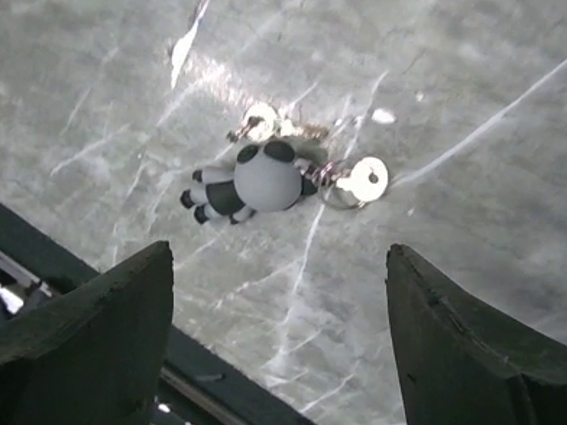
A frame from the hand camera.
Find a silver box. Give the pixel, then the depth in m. not visible
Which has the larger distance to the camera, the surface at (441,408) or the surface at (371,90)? surface at (371,90)
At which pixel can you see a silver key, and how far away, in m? (365,181), 0.221 metres
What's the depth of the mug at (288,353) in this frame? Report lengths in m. not in view
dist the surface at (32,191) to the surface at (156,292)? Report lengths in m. 0.179
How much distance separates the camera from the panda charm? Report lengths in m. 0.215
